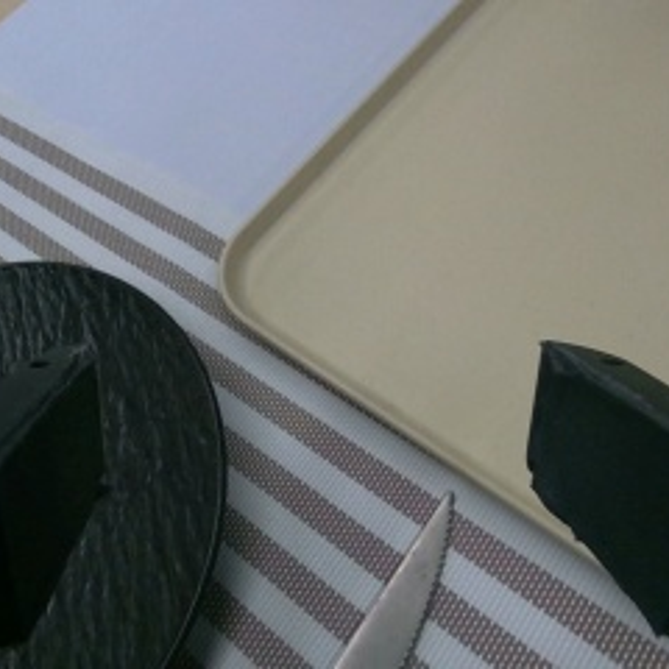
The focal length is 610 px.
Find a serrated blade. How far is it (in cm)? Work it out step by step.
Position in the image: (383, 639)
Edge pixels: (391, 580), (428, 604)
Size in pixels = sqrt((428 - 391)^2 + (604 - 580)^2) = 44 px
Real size: about 1.3 cm
Depth = focal length * real size / size in pixels = 610 * 1.3 / 44 = 18.0 cm
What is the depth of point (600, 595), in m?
0.184
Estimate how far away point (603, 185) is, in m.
0.253
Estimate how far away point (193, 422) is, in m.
0.218
